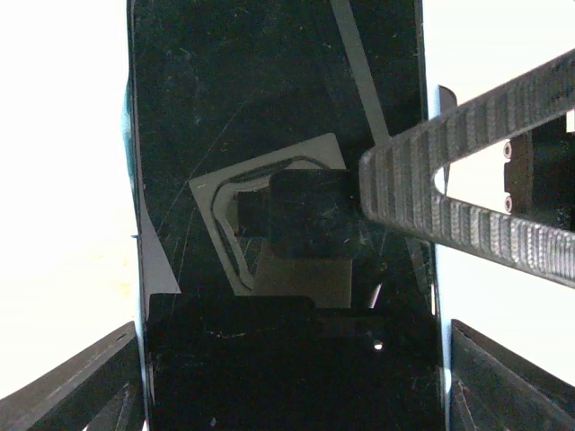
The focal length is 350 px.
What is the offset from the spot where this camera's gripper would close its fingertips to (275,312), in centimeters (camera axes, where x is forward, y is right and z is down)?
(-0.1, -0.5, -0.8)

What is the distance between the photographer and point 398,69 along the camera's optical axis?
0.097m

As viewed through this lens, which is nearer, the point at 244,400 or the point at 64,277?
the point at 244,400

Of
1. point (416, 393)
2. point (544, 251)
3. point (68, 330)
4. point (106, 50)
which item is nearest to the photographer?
point (544, 251)

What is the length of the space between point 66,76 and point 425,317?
301mm

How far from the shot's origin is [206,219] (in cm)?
9.6

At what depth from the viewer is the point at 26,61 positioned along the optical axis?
0.265m

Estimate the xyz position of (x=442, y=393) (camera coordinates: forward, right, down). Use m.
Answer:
(0.091, 0.040, 0.047)

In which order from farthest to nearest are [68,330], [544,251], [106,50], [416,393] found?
[106,50] → [68,330] → [416,393] → [544,251]

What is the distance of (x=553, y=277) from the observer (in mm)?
67

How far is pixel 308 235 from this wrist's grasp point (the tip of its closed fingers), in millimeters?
29

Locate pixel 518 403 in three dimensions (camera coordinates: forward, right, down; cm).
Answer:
(6.3, 4.2, 3.4)

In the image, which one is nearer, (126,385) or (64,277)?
(126,385)

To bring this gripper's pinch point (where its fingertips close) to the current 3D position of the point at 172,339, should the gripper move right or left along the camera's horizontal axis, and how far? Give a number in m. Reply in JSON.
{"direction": "left", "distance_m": 0.032}

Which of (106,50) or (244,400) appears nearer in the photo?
(244,400)

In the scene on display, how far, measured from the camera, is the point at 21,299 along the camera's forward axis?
21.7cm

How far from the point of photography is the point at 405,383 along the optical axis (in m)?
0.092

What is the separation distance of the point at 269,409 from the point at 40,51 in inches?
12.38

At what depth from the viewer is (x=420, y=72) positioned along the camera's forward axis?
0.318ft

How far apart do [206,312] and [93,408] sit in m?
0.032

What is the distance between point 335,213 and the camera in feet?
0.314

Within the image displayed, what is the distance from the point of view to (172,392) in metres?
0.092

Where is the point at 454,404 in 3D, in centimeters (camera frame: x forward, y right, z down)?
(8.6, 4.1, 4.7)

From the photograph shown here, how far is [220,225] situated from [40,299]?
0.191 m

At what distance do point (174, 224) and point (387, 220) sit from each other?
0.056 metres

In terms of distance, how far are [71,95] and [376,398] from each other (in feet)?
0.949

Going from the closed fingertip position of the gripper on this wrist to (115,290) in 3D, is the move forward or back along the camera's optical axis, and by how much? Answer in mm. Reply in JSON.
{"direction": "forward", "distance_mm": 131}
